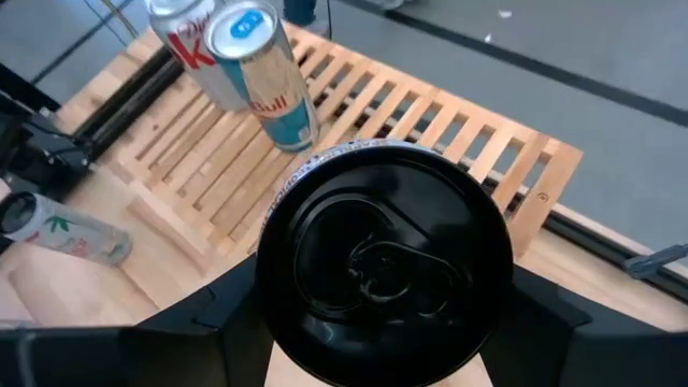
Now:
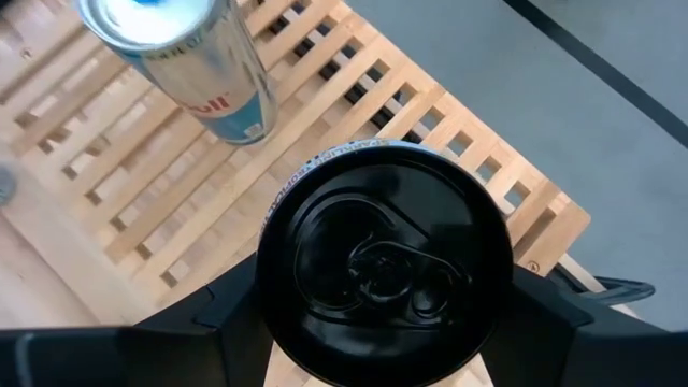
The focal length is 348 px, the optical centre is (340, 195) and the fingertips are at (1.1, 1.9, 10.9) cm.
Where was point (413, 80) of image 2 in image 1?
[414, 87]
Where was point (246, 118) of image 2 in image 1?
[299, 120]
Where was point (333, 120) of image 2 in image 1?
[361, 125]
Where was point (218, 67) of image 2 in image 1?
[280, 69]
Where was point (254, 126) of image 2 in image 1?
[304, 129]
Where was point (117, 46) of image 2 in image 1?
[223, 58]
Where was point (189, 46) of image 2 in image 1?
[264, 52]
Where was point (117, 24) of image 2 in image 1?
[222, 49]
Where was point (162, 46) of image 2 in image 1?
[250, 53]
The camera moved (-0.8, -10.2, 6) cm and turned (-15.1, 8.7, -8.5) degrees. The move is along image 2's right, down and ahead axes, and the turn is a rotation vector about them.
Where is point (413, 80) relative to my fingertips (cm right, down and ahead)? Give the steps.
Same point in image 1: (414, 87)
Lens distortion: small
With the camera's turn undone = (414, 87) rotated by (15.1, -8.7, 8.5) degrees = (389, -10)
Shift in y = -10 − 80 = -90 px
Pixels from centre = -10 − 195 = -205 px
Depth = (focal length × move down − pixels from centre × move ahead) ÷ shift = (348 × (-10.2) − (-205) × 6) ÷ (-90) = (-3549.6 − (-1230)) ÷ (-90) = -2319.6 ÷ (-90) = 25.8 cm
Right of the camera = (x − centre x) × depth ÷ focal length = (413 − 340) × 25.8 ÷ 348 = 5.4 cm
Down from the camera = (y − centre y) × depth ÷ focal length = (80 − 195) × 25.8 ÷ 348 = -8.5 cm
From the fingertips = (right, down, depth) − fingertips = (5.4, -8.5, 25.8) − (1.1, 1.9, 10.9) = (4.3, -10.4, 14.9) cm
Between the fingers? no
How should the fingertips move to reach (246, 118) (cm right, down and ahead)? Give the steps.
Same point in image 1: (299, 120)
Lens distortion: small
With the camera's turn undone = (299, 120) rotated by (15.1, -8.7, 8.5) degrees = (257, 1)
Shift in y = 1 − 118 = -117 px
Pixels from centre = 1 − 195 = -194 px
Depth = (focal length × move down − pixels from centre × move ahead) ÷ shift = (348 × (-10.2) − (-194) × 6) ÷ (-117) = (-3549.6 − (-1164)) ÷ (-117) = -2385.6 ÷ (-117) = 20.4 cm
Right of the camera = (x − centre x) × depth ÷ focal length = (246 − 340) × 20.4 ÷ 348 = -5.5 cm
Down from the camera = (y − centre y) × depth ÷ focal length = (118 − 195) × 20.4 ÷ 348 = -4.5 cm
From the fingertips = (right, down, depth) − fingertips = (-5.5, -4.5, 20.4) − (1.1, 1.9, 10.9) = (-6.6, -6.4, 9.5) cm
Between the fingers? no
